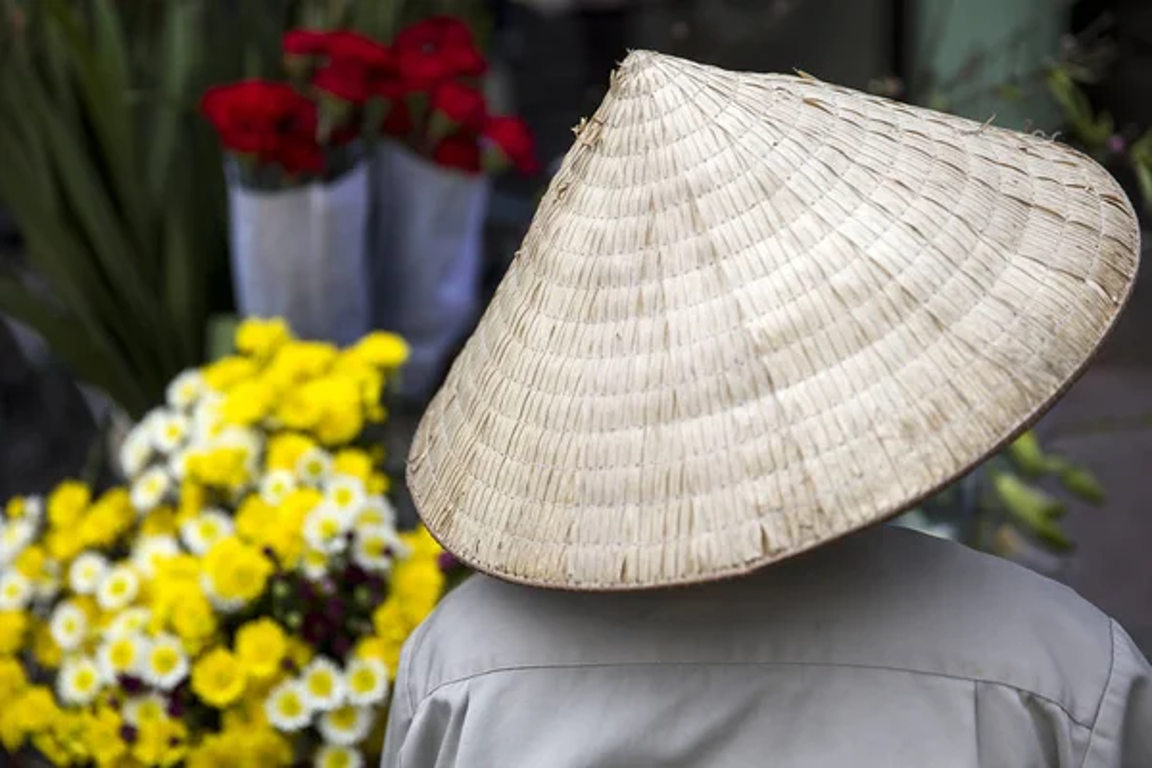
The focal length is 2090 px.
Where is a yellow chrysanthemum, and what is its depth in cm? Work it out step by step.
Pixel: (237, 571)
Opposite edges: (214, 544), (258, 596)
Span in the image = √((258 - 214)² + (596 - 544)²) = 68 px
Physical span ≈ 5.3 cm
Depth = focal length × physical span / span in the image = 2090 × 5.3 / 68 = 162.9 cm
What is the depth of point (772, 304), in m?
1.160
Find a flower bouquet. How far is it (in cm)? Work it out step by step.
Pixel: (419, 171)
Opposite edges: (400, 33), (427, 394)
Span in the image = √((427 - 400)² + (394 - 33)²) = 362 px
Physical span ≈ 35.4 cm
Depth = focal length × physical span / span in the image = 2090 × 35.4 / 362 = 204.4 cm
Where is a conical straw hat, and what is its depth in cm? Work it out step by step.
Pixel: (761, 329)
Opposite edges: (409, 484), (1112, 179)
Span in the image = √((1112 - 409)² + (484 - 179)²) = 766 px
Physical span ≈ 43.2 cm
Depth = focal length × physical span / span in the image = 2090 × 43.2 / 766 = 117.9 cm
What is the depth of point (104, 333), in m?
2.069
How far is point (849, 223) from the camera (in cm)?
117.3
